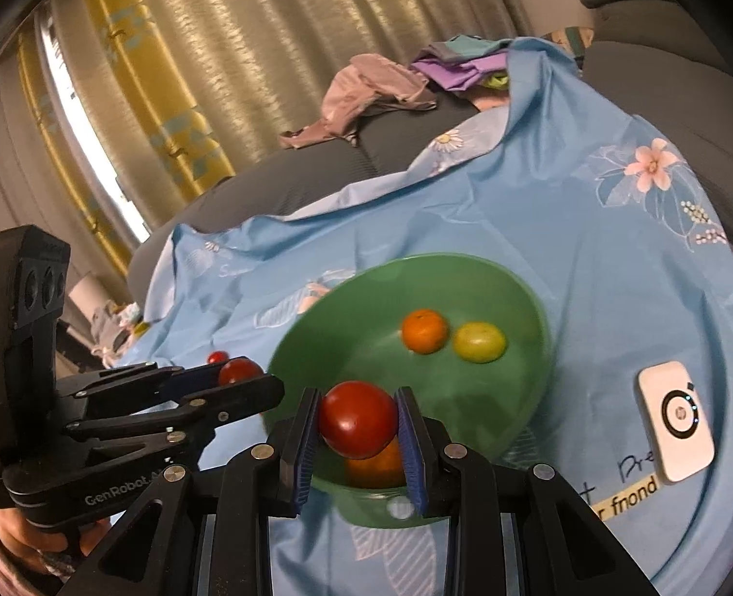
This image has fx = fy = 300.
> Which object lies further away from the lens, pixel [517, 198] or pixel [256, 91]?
Pixel [256, 91]
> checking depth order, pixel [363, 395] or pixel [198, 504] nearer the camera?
Pixel [198, 504]
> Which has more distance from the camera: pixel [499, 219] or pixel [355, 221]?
Pixel [355, 221]
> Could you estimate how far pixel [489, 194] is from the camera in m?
0.46 m
